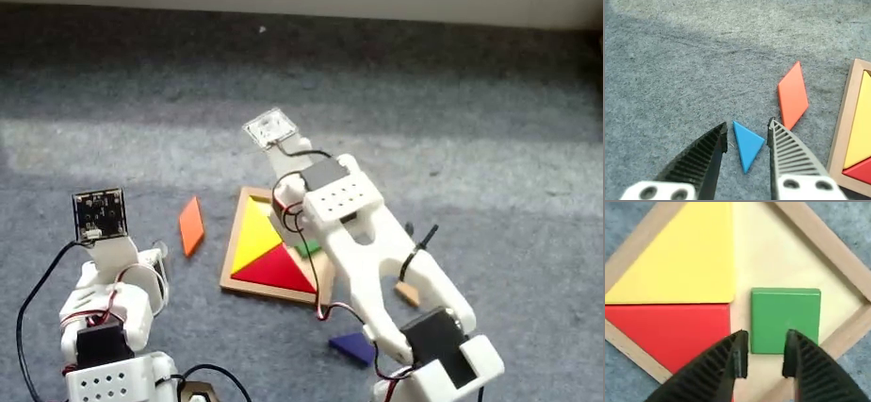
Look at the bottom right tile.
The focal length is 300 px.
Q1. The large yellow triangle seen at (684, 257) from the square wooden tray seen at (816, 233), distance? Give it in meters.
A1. 0.065 m

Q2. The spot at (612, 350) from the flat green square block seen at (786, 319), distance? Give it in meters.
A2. 0.099 m

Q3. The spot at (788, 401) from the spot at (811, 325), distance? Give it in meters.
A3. 0.047 m

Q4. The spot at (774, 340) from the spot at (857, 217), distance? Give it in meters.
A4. 0.077 m

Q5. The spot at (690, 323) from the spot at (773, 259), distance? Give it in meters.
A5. 0.054 m

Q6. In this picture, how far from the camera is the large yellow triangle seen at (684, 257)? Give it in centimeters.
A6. 14.8 cm

